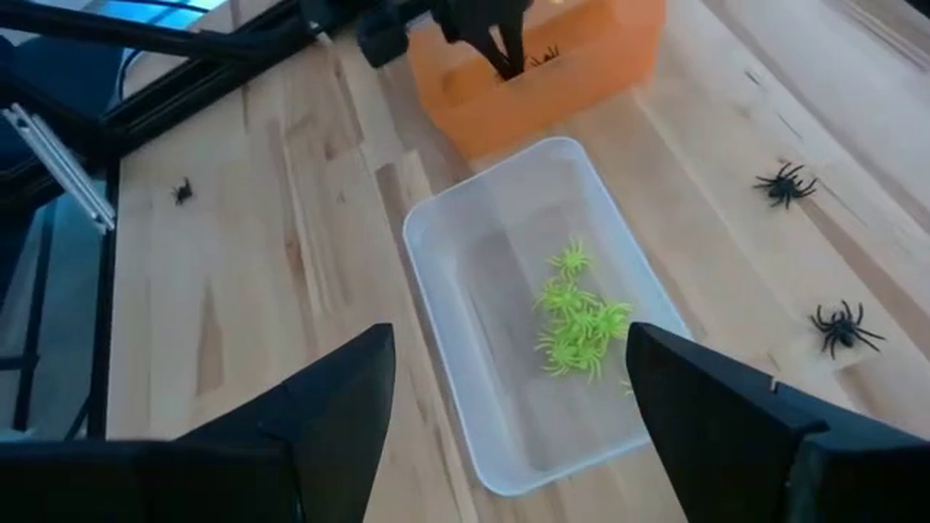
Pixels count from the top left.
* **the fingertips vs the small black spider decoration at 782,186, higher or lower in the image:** lower
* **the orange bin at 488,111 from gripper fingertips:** 27.7 cm
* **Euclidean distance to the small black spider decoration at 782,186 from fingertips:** 28.3 cm
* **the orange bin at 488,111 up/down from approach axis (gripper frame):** up 3.7 cm
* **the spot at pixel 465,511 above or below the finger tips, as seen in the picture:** below
